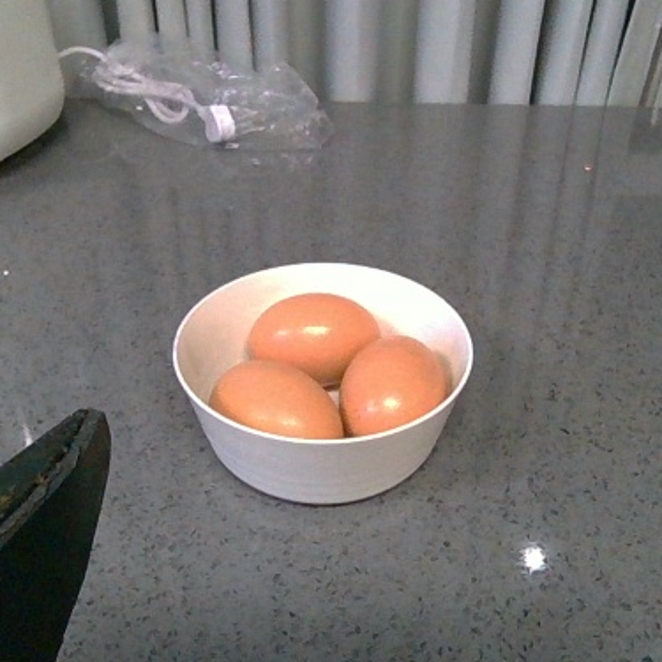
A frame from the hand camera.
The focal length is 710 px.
The remaining forward travel before the fingers are even with the white bowl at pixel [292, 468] is 4.1 inches.
Ignoring sideways offset, the plain brown egg at pixel [272, 398] is ahead of the fingertips along the tool axis by 4.9 inches.
The TCP, moving up or down in the tool frame to center on the white bowl, needs to go 4.4 inches down.
To center on the white bowl, the arm must translate left.
The TCP must translate sideways to align with the plain brown egg at pixel [272, 398], by 1.1 inches left.
